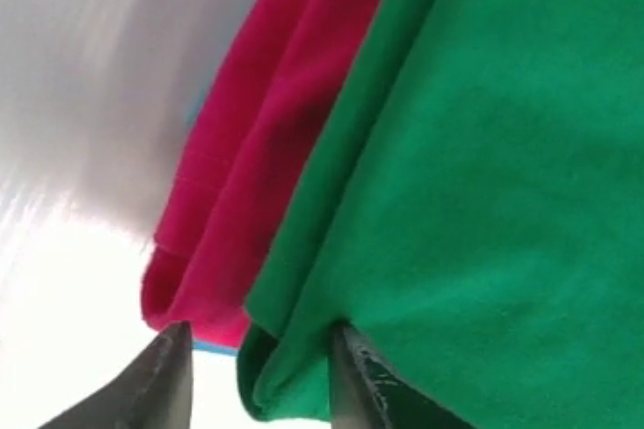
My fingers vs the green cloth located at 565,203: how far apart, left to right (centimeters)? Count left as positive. -8
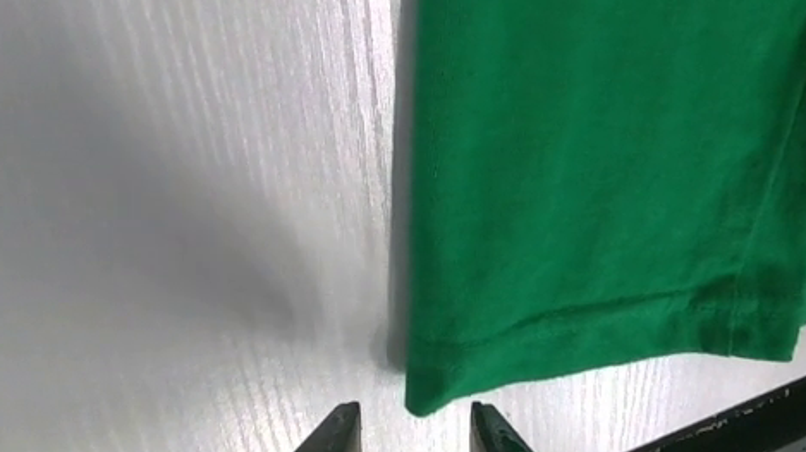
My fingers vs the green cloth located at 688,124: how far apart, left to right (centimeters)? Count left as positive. -7
